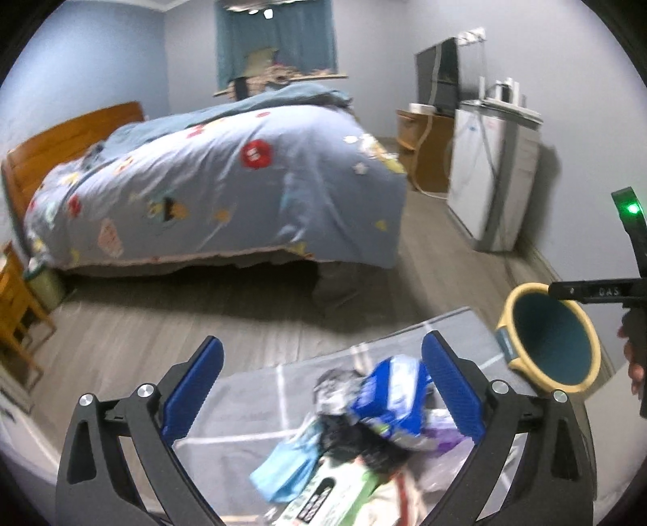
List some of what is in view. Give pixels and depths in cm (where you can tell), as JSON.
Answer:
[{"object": "blue-white bag", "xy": [392, 395], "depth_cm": 23.4}, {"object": "white appliance", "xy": [497, 170], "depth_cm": 70.3}, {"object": "patterned blue duvet", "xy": [227, 182], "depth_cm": 55.7}, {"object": "wooden chair", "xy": [16, 295]}, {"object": "wooden cabinet", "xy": [425, 142], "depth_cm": 124.0}, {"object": "green-white packet", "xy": [336, 490]}]

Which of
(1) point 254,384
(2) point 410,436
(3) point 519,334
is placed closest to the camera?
(2) point 410,436

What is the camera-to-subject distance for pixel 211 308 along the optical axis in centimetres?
76.0

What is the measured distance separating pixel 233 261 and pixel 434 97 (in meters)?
1.383

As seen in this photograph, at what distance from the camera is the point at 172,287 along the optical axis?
850 mm

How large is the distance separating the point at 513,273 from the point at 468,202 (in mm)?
365

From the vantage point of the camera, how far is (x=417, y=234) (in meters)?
1.047

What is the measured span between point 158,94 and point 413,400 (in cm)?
368.7

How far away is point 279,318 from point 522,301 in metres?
0.639

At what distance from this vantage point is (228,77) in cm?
227.6

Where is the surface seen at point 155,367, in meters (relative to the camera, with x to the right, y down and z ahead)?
(-0.500, 0.298, 0.573)

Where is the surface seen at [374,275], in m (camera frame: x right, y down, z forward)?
(0.174, 0.030, 0.847)

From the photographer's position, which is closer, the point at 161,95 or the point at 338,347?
the point at 338,347

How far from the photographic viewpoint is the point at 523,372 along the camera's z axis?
26.4cm

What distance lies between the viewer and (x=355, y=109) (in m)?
2.526

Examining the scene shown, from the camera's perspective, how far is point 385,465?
0.181 m

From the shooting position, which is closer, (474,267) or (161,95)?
(474,267)

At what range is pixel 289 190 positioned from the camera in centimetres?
54.9
